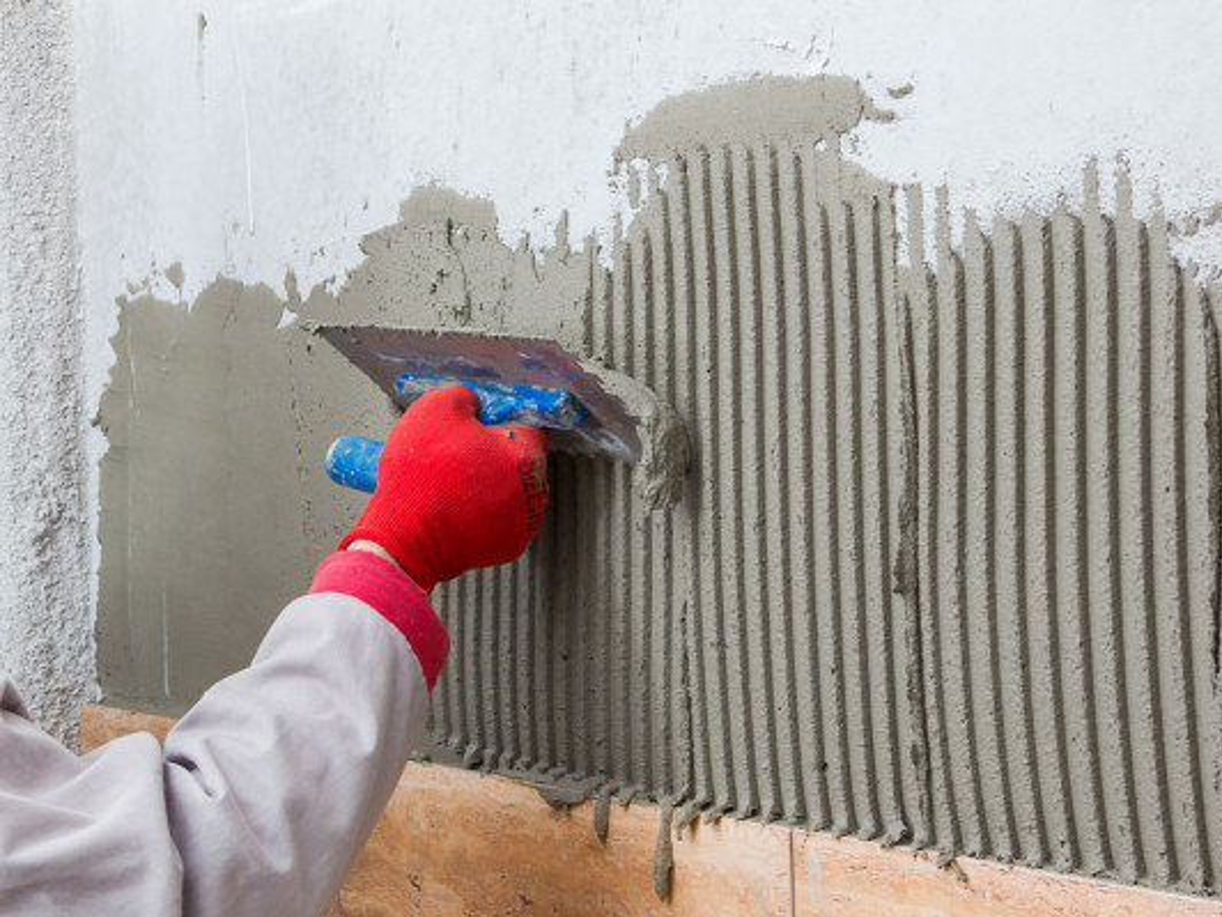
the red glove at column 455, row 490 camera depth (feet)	4.2
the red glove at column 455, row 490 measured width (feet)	0.4
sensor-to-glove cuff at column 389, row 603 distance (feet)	4.0
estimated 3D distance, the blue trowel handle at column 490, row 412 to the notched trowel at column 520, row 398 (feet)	0.1
